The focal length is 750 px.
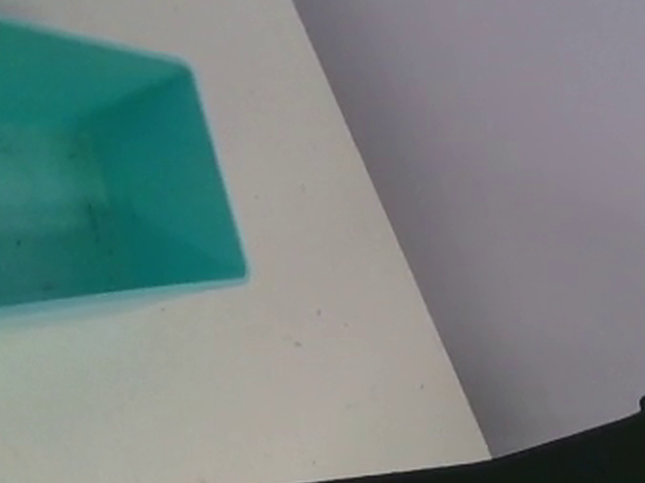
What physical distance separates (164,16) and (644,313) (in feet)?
1.45

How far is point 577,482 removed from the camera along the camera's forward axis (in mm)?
87

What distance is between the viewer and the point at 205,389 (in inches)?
15.87

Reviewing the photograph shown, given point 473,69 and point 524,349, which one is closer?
point 473,69

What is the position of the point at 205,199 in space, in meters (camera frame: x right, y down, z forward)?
(-0.052, -0.018, 0.340)

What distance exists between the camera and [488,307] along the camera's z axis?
677mm

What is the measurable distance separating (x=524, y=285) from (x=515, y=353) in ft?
0.23

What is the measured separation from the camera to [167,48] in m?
0.47

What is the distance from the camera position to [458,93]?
2.072ft

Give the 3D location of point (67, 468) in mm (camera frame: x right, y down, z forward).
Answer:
(-111, 99, 315)

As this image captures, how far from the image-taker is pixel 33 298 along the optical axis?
1.070 feet

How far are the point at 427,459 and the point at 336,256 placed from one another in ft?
0.61

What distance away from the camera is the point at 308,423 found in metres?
0.47

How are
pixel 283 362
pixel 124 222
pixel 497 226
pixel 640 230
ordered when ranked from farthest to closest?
pixel 497 226 → pixel 640 230 → pixel 283 362 → pixel 124 222

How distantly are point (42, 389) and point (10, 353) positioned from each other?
0.02 meters

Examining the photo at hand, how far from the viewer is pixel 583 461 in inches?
3.48

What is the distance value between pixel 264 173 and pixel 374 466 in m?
0.22

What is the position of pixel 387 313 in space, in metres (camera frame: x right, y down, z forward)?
(0.054, 0.060, 0.608)

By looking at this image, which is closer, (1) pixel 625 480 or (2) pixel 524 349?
(1) pixel 625 480

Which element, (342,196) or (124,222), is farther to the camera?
(342,196)

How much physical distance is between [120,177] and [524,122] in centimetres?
36.7

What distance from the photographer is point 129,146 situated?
361 mm

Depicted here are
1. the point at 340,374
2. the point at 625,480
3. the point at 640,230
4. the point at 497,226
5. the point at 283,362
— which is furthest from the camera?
the point at 497,226
